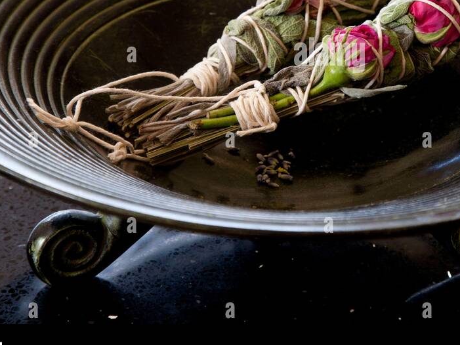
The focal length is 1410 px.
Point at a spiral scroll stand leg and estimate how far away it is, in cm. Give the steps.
Position in the image: (79, 245)
Opposite edges: (27, 260), (149, 225)
Size in pixels = sqrt((149 - 27)**2 + (260 - 225)**2) = 127 px
Actual size ~ 4.8 cm
Depth = focal length * actual size / size in pixels = 1410 * 4.8 / 127 = 53.3 cm
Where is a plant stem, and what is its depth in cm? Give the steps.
Position in the image: (277, 100)
Opposite edges: (195, 127), (346, 74)
Size in pixels = sqrt((346 - 195)**2 + (127 - 74)**2) = 160 px
Actual size ~ 6.0 cm
Depth = focal length * actual size / size in pixels = 1410 * 6.0 / 160 = 52.9 cm
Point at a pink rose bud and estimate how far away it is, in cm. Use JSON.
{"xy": [436, 19], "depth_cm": 53.0}
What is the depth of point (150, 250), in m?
0.575
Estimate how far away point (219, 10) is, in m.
0.596
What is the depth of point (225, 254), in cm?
57.7
